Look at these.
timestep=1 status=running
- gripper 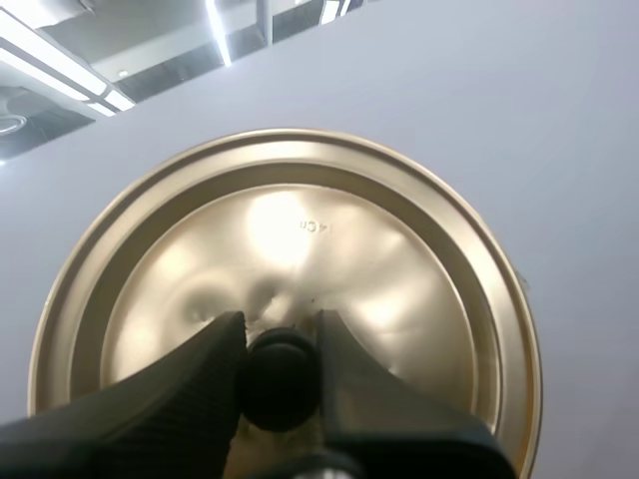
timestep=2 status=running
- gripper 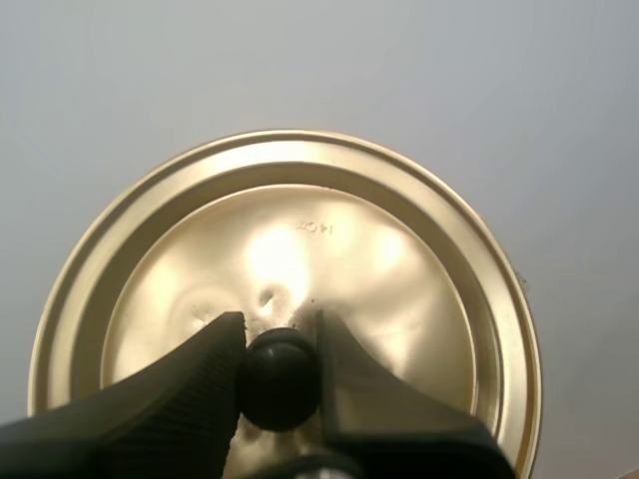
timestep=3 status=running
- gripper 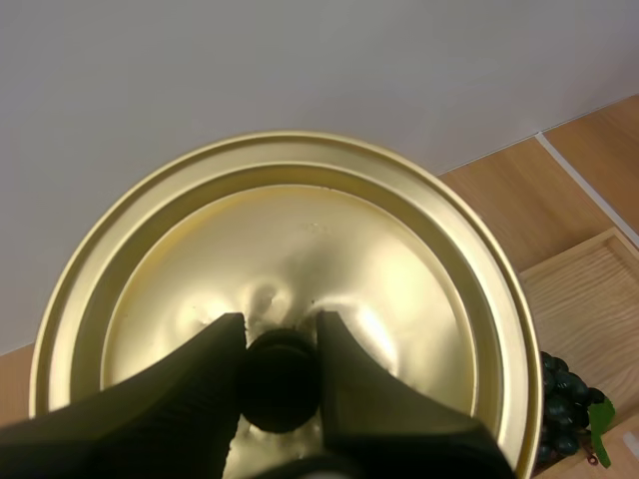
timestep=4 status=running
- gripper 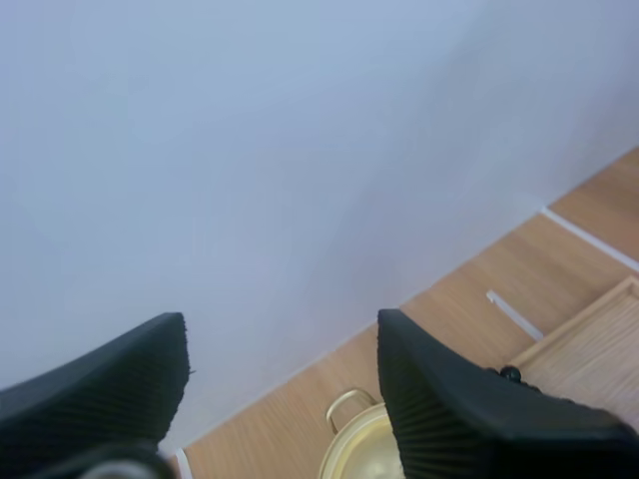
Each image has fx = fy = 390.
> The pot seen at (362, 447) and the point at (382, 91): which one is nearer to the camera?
The closer one is the point at (382, 91).
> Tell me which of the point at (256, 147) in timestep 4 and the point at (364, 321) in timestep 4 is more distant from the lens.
Looks like the point at (364, 321) in timestep 4.
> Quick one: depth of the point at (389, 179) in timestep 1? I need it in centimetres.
That's 15.1 centimetres.
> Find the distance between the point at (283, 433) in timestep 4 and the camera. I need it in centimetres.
Roughly 47.6 centimetres from the viewpoint.
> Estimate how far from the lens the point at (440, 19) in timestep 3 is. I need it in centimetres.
About 26.7 centimetres from the camera.
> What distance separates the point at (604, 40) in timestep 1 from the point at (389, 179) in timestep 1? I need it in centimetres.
That's roughly 37.6 centimetres.
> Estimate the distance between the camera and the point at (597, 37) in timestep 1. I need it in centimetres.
Depth: 37.6 centimetres.
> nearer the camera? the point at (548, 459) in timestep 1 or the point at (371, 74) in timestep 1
Looks like the point at (371, 74) in timestep 1.
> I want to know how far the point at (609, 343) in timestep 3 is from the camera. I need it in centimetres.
I'd estimate 38.6 centimetres.
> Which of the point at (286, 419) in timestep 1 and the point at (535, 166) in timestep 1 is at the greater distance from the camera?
The point at (535, 166) in timestep 1, by depth.
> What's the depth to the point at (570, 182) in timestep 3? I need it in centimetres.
Roughly 48.6 centimetres.
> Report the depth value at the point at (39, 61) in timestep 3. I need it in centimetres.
Estimated at 17.5 centimetres.
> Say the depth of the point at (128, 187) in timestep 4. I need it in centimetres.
The point at (128, 187) in timestep 4 sits about 26.6 centimetres away.
